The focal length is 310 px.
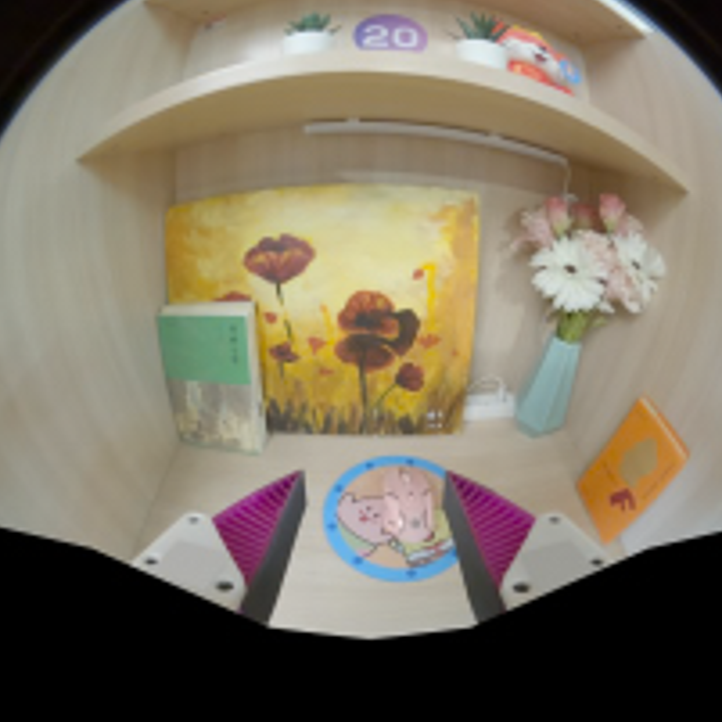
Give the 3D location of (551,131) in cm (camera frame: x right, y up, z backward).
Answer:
(21.2, 25.8, -22.7)

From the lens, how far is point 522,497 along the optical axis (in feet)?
1.34

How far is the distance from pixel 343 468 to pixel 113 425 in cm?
35.8

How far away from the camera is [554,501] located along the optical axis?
0.39 metres

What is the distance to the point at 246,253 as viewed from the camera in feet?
1.41

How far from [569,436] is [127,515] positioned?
0.78 m

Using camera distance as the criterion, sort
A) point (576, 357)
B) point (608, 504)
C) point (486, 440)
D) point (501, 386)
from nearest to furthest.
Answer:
point (608, 504)
point (576, 357)
point (486, 440)
point (501, 386)

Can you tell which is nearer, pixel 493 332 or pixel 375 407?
pixel 375 407

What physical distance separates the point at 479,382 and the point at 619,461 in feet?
1.08

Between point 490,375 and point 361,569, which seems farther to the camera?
point 490,375

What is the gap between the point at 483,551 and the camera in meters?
0.08

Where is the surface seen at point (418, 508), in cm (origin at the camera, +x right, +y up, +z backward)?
(7.3, -19.0, -36.9)

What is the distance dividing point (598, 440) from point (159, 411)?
75.0 cm

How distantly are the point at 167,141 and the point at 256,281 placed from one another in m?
0.27

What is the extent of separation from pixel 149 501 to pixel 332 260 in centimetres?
47.8

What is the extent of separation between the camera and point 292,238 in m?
0.42

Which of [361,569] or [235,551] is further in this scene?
[361,569]

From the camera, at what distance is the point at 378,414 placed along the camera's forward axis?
512mm

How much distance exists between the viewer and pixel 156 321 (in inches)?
16.94

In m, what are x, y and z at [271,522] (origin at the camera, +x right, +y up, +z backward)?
(-0.035, -0.062, -0.106)

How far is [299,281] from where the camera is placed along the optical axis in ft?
1.45

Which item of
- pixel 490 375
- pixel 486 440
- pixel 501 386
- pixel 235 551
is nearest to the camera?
pixel 235 551

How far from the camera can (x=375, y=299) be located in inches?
17.52
